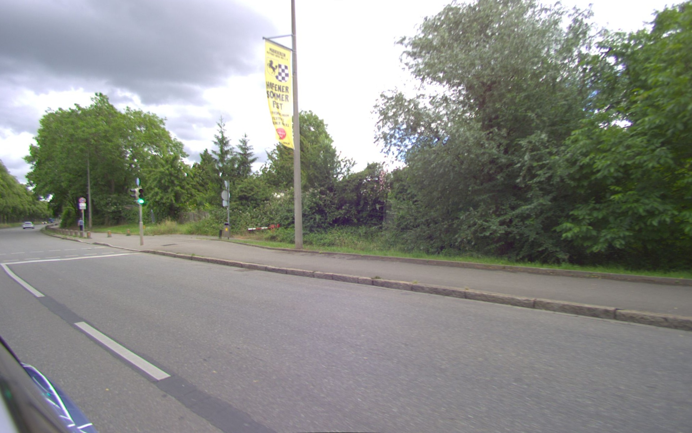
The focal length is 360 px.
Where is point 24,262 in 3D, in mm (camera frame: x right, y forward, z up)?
(-13096, 14878, -1917)

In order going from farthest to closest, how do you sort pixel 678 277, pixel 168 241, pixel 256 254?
pixel 168 241 > pixel 256 254 > pixel 678 277

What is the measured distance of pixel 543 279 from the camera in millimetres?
7337

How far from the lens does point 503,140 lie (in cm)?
1069

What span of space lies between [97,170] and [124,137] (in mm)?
7060

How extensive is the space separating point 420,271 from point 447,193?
17.7ft

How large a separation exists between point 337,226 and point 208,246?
32.5 ft

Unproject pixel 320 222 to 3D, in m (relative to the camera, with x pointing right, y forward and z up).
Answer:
(-1.35, 24.81, -0.50)

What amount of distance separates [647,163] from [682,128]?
2.61 ft

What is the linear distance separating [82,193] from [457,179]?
52762 mm

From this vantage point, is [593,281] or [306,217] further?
[306,217]

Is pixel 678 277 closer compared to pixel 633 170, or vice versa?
pixel 678 277

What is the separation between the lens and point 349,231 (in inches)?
977

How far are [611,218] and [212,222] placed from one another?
88.0 ft

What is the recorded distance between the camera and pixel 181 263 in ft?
44.1

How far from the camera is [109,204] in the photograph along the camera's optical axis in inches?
1814

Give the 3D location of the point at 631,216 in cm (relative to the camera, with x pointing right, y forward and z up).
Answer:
(605, 747, -3)

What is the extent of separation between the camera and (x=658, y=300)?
5528mm

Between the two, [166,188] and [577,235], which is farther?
[166,188]

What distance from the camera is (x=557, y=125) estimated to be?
405 inches

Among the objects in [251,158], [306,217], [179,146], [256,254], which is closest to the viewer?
[256,254]

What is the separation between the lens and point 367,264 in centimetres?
1027

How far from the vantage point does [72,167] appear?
47.7m
